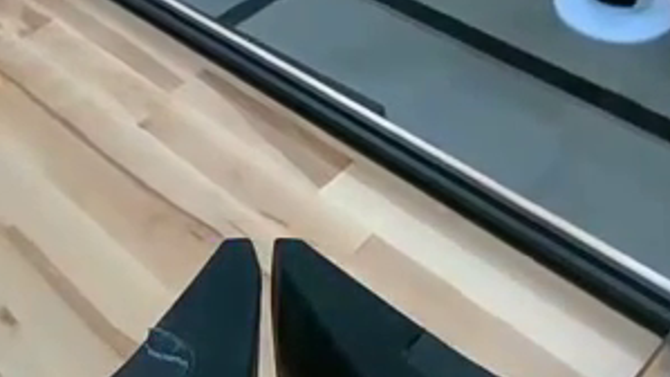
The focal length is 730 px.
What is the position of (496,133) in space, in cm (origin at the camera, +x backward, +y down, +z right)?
(-179.7, -13.2, 36.8)

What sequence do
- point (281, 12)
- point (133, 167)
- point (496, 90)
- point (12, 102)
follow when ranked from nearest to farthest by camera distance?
point (133, 167) → point (12, 102) → point (496, 90) → point (281, 12)

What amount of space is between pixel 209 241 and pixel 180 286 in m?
0.04

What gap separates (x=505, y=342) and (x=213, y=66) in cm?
34.0

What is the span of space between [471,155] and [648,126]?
0.42 metres

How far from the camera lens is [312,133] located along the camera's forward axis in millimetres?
593

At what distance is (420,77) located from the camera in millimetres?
1925

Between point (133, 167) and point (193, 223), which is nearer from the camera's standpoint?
point (193, 223)

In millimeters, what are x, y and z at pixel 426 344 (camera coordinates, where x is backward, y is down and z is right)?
(-76, 15, 9)

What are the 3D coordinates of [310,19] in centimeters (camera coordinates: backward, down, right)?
(-208.0, -48.4, -7.6)

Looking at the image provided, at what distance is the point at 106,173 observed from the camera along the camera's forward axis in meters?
0.56

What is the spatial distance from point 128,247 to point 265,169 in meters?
0.12

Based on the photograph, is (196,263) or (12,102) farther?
(12,102)

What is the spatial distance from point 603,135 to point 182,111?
1.40 meters

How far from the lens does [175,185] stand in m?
0.56

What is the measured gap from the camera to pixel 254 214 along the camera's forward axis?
0.54 metres

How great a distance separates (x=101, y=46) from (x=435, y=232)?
1.188 ft

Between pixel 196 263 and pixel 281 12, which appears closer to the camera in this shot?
pixel 196 263

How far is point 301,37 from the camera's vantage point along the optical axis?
6.657ft

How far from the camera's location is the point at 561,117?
1.83 meters

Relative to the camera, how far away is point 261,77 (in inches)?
24.51

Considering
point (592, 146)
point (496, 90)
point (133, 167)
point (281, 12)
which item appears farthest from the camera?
point (281, 12)

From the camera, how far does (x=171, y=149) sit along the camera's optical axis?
581 millimetres
